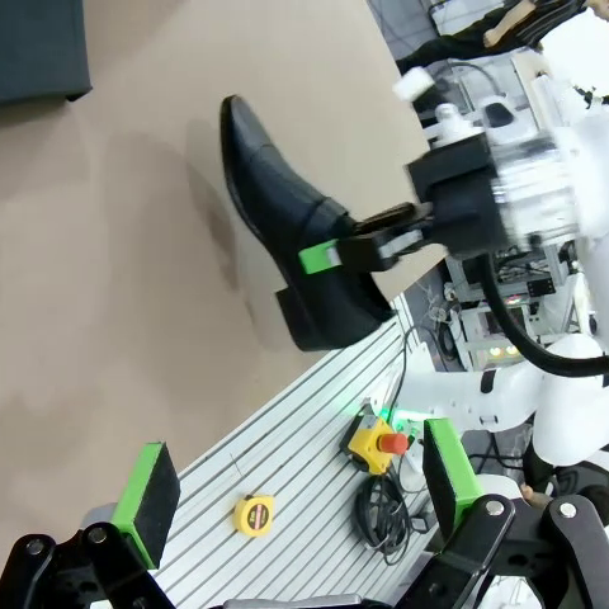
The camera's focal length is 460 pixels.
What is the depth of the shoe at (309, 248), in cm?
45.8
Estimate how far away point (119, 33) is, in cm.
41.7
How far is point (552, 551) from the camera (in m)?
0.088
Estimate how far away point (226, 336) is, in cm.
48.2
